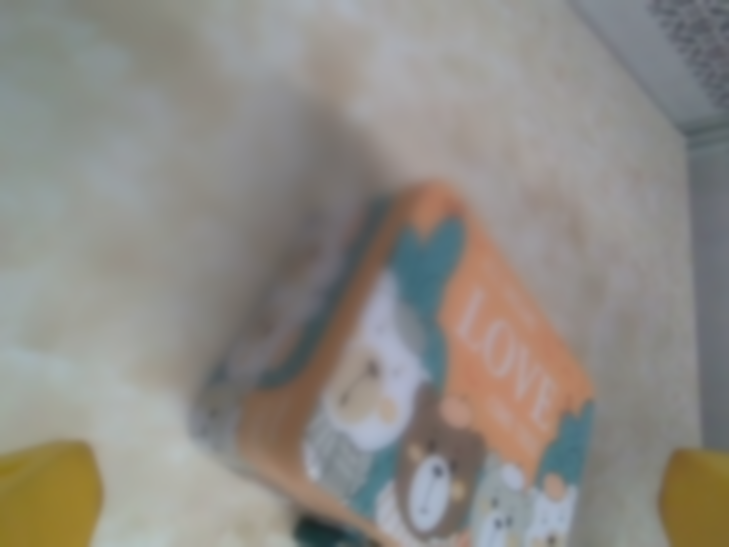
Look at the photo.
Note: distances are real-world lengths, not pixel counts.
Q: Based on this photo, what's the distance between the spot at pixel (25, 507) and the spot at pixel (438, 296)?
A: ~6.4 inches.
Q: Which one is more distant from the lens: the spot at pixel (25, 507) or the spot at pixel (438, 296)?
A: The spot at pixel (438, 296).
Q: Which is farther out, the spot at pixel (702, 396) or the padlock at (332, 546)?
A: The spot at pixel (702, 396).
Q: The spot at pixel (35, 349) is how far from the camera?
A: ~7.3 inches.
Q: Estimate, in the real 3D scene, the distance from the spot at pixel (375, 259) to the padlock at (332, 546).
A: ~4.8 inches.
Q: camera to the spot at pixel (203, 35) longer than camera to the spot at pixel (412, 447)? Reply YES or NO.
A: YES.
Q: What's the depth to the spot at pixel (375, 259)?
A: ~8.1 inches.
